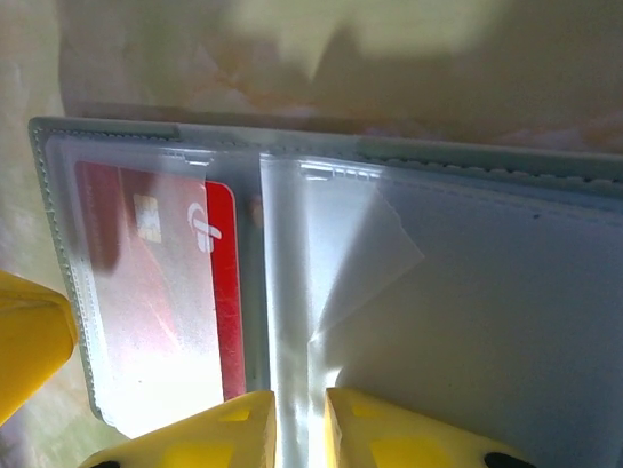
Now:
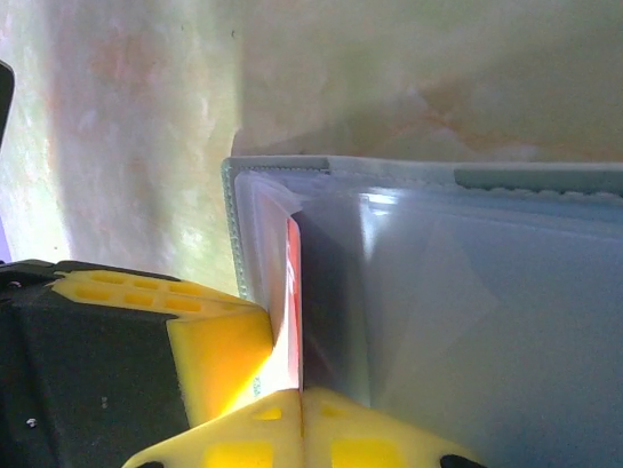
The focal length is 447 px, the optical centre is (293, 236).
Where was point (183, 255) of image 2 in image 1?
[19, 241]
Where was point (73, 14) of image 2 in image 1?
out of view
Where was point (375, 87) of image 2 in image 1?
[170, 47]
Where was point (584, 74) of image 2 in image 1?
[342, 31]
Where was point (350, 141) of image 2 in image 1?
[154, 107]
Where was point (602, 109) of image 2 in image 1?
[359, 66]
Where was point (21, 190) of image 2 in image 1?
out of view
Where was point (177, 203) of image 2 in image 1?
[5, 182]
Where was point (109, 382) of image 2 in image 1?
out of view
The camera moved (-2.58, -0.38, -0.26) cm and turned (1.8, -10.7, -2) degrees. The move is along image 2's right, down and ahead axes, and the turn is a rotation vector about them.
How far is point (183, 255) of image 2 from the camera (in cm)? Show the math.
In image 1: (19, 241)
Lens distortion: small
With the camera's turn undone = (19, 241) rotated by (-1.8, 10.7, 2) degrees = (123, 247)
Parallax in x = 123 - 183 = -60 px
Pixels from centre = 123 - 293 = -170 px
Depth = (focal length × move right - pixels from centre × move ahead) / parallax = (447 × (-2.58) - (-170) × (-0.26)) / (-60) = (-1153.26 - 44.2) / (-60) = -1197.46 / (-60) = 20.0 cm
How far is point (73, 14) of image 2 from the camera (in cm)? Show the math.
In image 1: out of view, so can't triangulate
Estimated depth ≈ 21.1 cm
